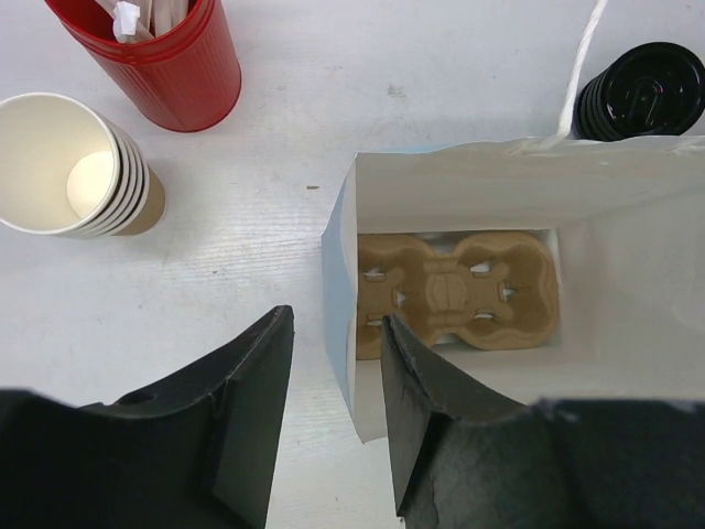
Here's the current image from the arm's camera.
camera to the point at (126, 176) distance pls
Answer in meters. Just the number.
0.282

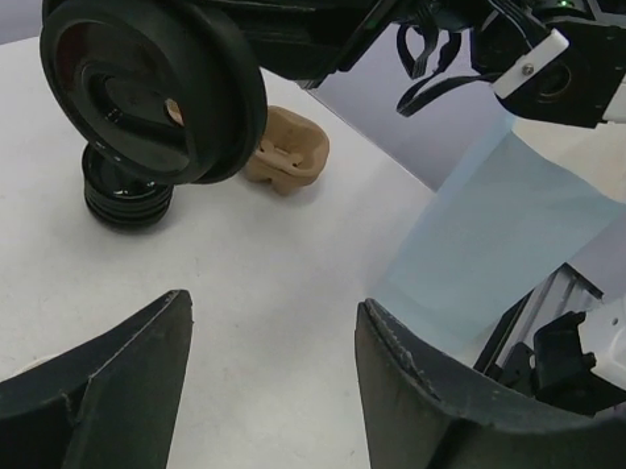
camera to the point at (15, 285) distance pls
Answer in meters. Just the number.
0.459

